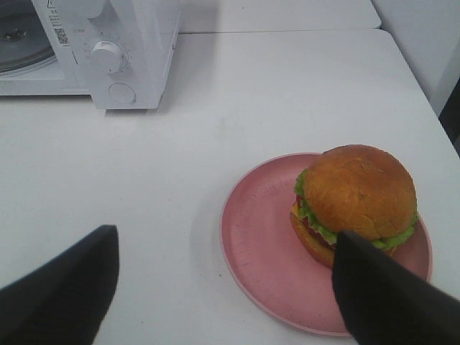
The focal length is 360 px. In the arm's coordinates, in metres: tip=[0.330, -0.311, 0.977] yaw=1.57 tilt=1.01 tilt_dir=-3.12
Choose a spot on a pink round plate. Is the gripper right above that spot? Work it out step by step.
Pink round plate: pixel (263, 238)
Spot straight below the gripper: below the picture
Error right in the picture ~ 0.032 m
Error up in the picture ~ 0.117 m
Picture right, in the arm's axes = (cos(yaw), sin(yaw)) = (cos(1.57), sin(1.57)) = (0.001, 1.000)
Picture up, in the arm's axes = (-sin(yaw), cos(yaw)) = (-1.000, 0.001)
Move = error right * picture right + error up * picture up = 0.032 * (0.001, 1.000) + 0.117 * (-1.000, 0.001) = (-0.117, 0.032) m
Target = tip + move = (0.330, -0.311) + (-0.117, 0.032) = (0.213, -0.279) m
Length of the move = sqrt((-0.117)**2 + 0.032**2) = 0.121 m
Lined up (within 0.02 m)? 0.121 >= 0.02, so no
